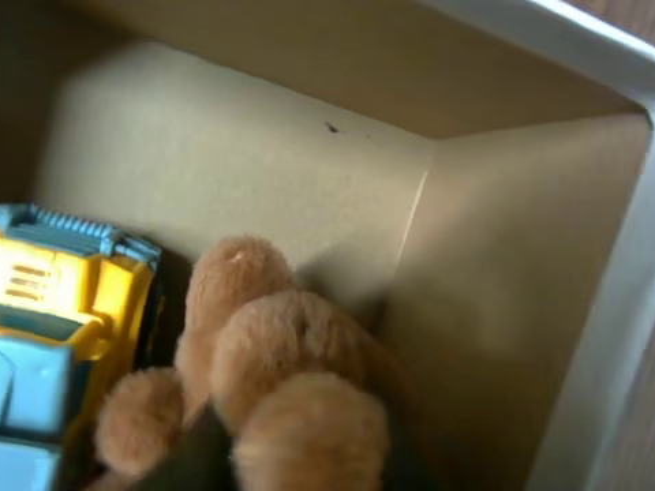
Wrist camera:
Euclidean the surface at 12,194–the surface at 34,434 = 0.083 m.
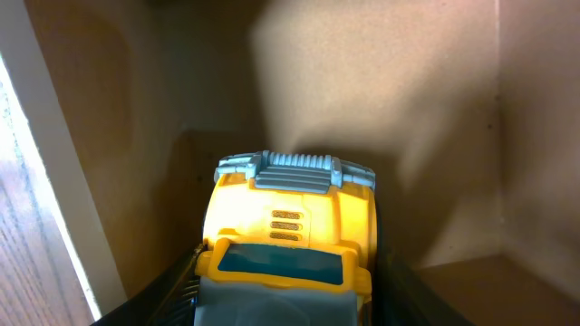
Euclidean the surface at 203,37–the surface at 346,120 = 0.090 m.
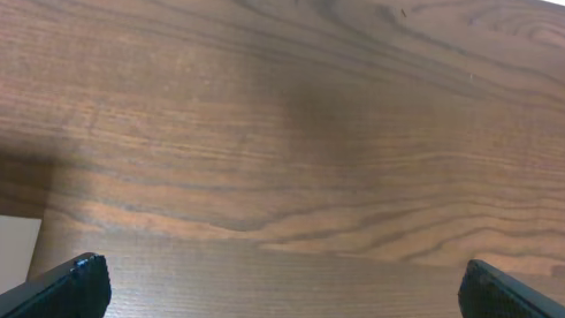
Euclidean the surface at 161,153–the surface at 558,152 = 0.458 m.
